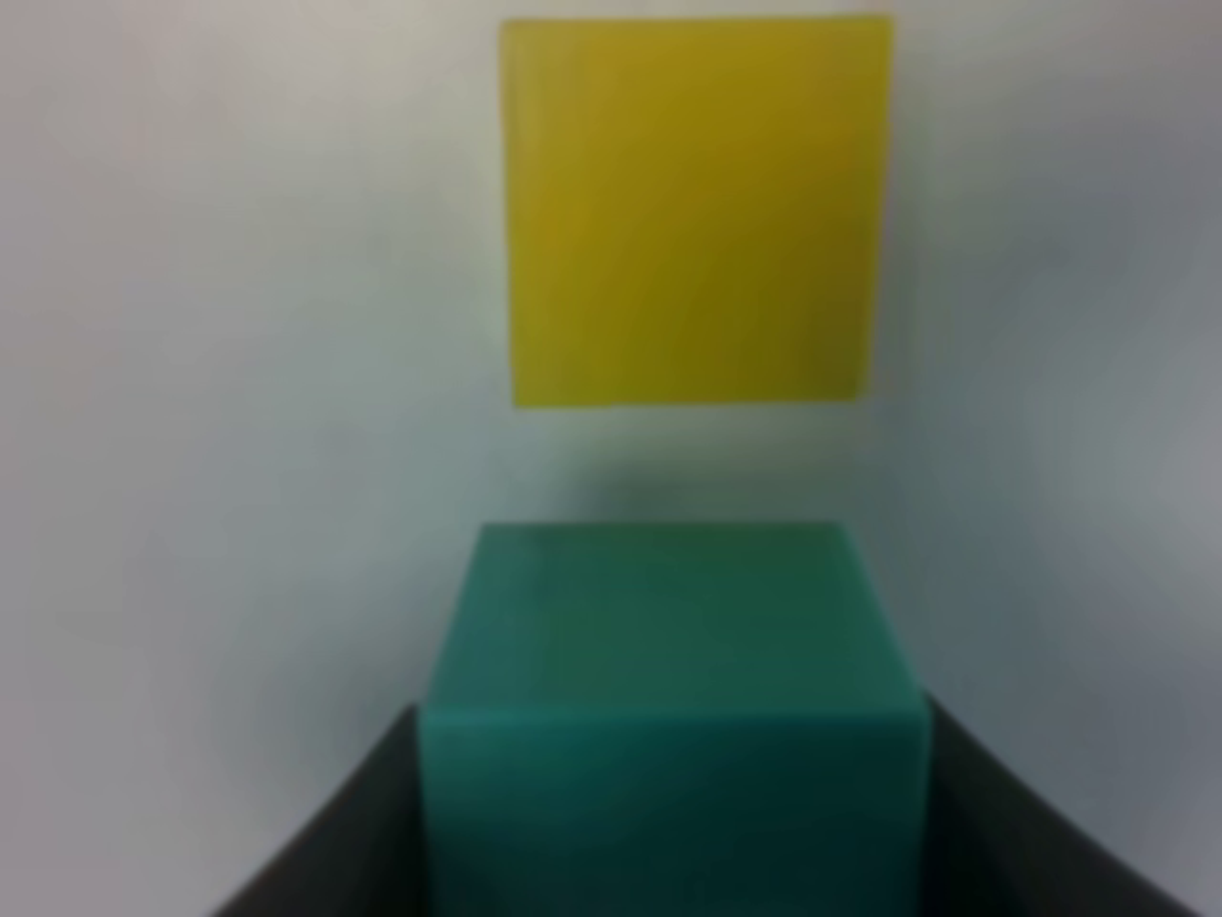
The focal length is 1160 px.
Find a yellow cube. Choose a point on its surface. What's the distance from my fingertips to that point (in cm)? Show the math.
Where the fingertips would meet: pixel (639, 749), depth ≈ 12.0 cm
Yellow cube: pixel (695, 213), depth ≈ 12.2 cm
Forward = object depth − fingertip depth = 12.2 − 12.0 = 0.2 cm
Right of the fingertips ≈ 0.6 cm
Down from the fingertips ≈ -5.6 cm
Straight-line distance = √(forward² + right² + down²) = √(0.2² + 0.6² + (-5.6)²) = 5.6 cm
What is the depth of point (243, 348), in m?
0.161
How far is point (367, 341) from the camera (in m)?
0.162
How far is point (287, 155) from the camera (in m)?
0.154
